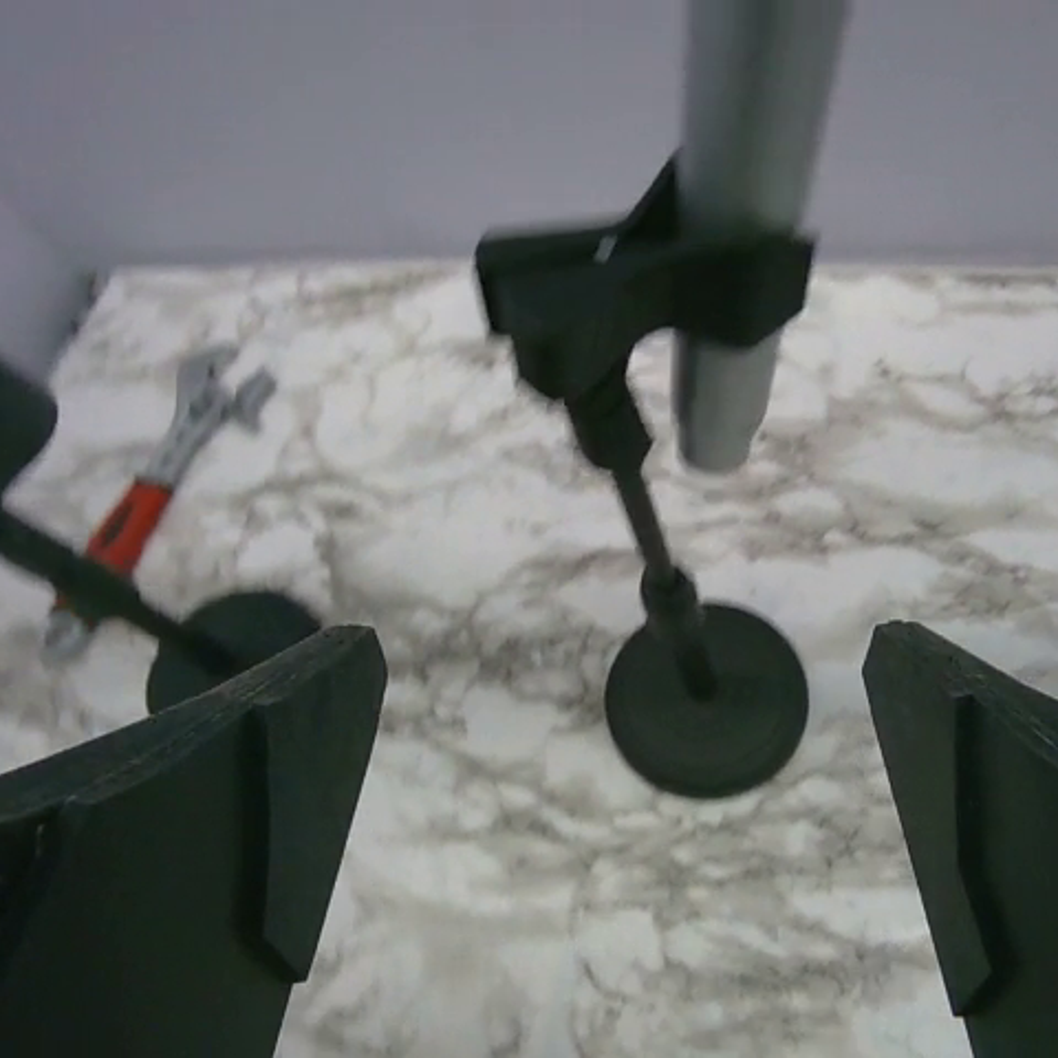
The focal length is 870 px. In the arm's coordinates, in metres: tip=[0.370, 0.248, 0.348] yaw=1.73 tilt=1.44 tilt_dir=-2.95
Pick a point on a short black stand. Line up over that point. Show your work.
Short black stand: at (708, 693)
Going straight down, the gripper lands at: (774, 925)
Error right in the picture ≈ -0.024 m
Error up in the picture ≈ 0.108 m
Picture right, in the arm's axes = (cos(yaw), sin(yaw)) = (cos(1.73), sin(1.73)) = (-0.159, 0.987)
Picture up, in the arm's axes = (-sin(yaw), cos(yaw)) = (-0.987, -0.159)
Move = error right · picture right + error up · picture up = -0.024 · (-0.159, 0.987) + 0.108 · (-0.987, -0.159) = (-0.103, -0.041) m
New position = tip + move = (0.370, 0.248) + (-0.103, -0.041) = (0.267, 0.207) m
Length of the move = √((-0.103)² + (-0.041)²) = 0.111 m
Lined up before the move (within 0.02 m)? 0.111 ≥ 0.02, so no
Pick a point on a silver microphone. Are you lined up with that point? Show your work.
Silver microphone: at (763, 56)
Going straight down, the gripper lands at: (774, 925)
Error right in the picture ≈ 0.035 m
Error up in the picture ≈ 0.113 m
Picture right, in the arm's axes = (cos(yaw), sin(yaw)) = (cos(1.73), sin(1.73)) = (-0.159, 0.987)
Picture up, in the arm's axes = (-sin(yaw), cos(yaw)) = (-0.987, -0.159)
Move = error right · picture right + error up · picture up = 0.035 · (-0.159, 0.987) + 0.113 · (-0.987, -0.159) = (-0.117, 0.017) m
New position = tip + move = (0.370, 0.248) + (-0.117, 0.017) = (0.253, 0.265) m
Length of the move = √((-0.117)² + 0.017²) = 0.118 m
Lined up (within 0.02 m)? 0.118 ≥ 0.02, so no
